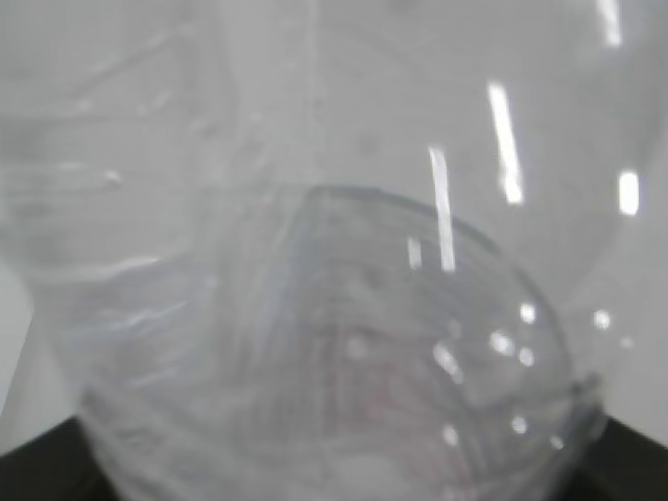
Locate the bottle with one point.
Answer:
[313,262]

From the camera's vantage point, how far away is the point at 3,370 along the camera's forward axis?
14.66 inches

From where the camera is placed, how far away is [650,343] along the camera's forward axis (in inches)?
13.25
